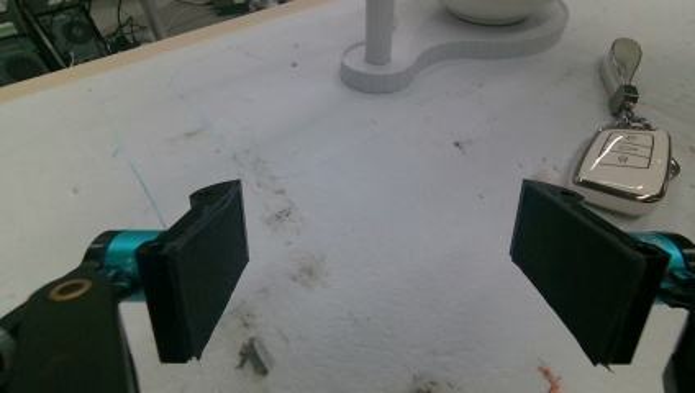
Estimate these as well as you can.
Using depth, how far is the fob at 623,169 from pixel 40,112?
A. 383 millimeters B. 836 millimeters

A. 383 millimeters

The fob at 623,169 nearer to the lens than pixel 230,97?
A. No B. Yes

B. Yes

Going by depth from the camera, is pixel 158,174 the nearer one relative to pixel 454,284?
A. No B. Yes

A. No

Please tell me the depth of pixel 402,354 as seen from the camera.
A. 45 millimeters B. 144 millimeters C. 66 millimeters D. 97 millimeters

B. 144 millimeters

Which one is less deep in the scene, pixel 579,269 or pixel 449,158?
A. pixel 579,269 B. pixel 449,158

A. pixel 579,269

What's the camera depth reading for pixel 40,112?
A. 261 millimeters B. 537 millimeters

A. 261 millimeters

